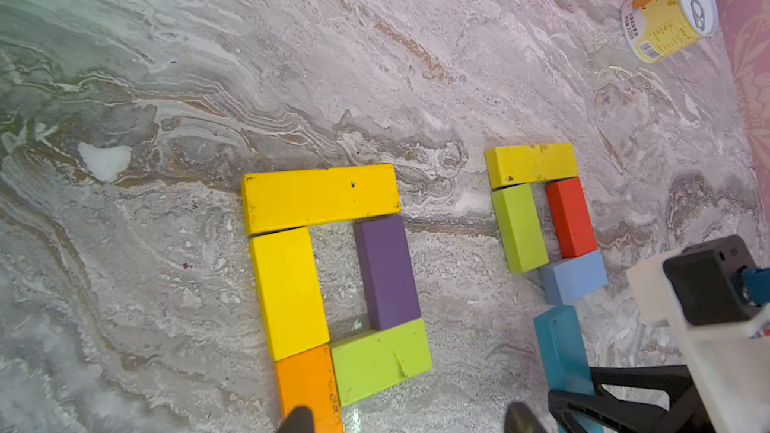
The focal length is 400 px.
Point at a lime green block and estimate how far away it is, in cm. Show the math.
Location: (377, 359)
Endpoints: (335, 375), (429, 347)
Apparent size = √((429 - 335)² + (375 - 347)²) = 98 px
True size ≈ 5.9 cm
Depth = focal length · true size / apparent size = 400 · 5.9 / 98 = 24.1 cm
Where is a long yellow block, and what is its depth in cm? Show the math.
Location: (294, 198)
Endpoints: (243, 205), (396, 183)
Apparent size = √((396 - 243)² + (205 - 183)²) = 155 px
True size ≈ 9.0 cm
Depth = focal length · true size / apparent size = 400 · 9.0 / 155 = 23.2 cm
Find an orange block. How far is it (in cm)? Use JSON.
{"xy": [306, 378], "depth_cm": 20.8}
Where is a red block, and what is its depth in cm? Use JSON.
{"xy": [567, 196], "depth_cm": 33.2}
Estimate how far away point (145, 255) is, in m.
0.196
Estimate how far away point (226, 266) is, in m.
0.212
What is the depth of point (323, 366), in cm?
21.4
